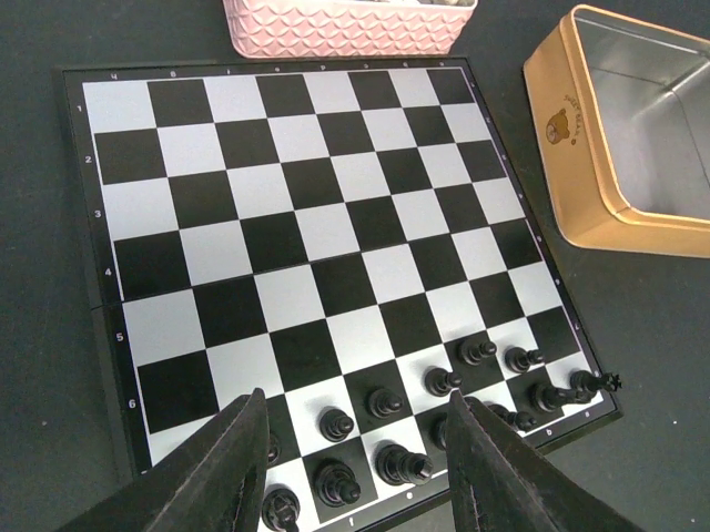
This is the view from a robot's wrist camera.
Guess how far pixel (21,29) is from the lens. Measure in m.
0.25
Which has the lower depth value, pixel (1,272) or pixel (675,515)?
pixel (1,272)
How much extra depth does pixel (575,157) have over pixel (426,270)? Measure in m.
0.04
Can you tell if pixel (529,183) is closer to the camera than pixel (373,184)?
No.
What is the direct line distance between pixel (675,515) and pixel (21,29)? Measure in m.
0.50
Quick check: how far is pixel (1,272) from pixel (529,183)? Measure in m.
0.34
